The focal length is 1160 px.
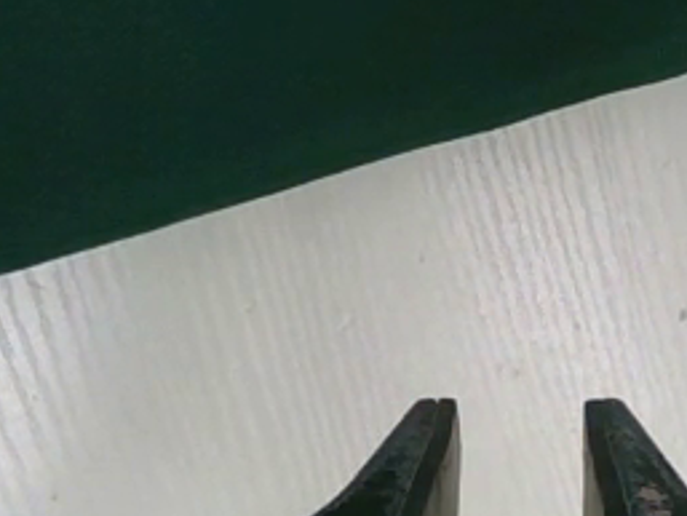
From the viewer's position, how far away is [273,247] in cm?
25.2

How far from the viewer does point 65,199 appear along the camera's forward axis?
236mm

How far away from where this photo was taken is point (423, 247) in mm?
257

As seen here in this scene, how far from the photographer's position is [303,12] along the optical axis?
0.235m

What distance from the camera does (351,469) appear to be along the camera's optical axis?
0.264 metres

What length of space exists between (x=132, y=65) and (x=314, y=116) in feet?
0.118

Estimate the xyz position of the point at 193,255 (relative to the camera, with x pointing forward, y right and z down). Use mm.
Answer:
(250, -30, 0)

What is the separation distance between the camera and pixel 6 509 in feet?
0.840

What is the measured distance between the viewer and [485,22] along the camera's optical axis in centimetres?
24.0

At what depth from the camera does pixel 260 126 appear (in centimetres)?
23.8

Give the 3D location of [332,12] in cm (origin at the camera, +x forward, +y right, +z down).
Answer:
(23.6, -0.1, -4.9)

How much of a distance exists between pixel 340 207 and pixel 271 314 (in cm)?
2.8

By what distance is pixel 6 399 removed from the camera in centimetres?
25.2

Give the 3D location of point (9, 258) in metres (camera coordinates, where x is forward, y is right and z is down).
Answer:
(0.237, -0.063, 0.000)
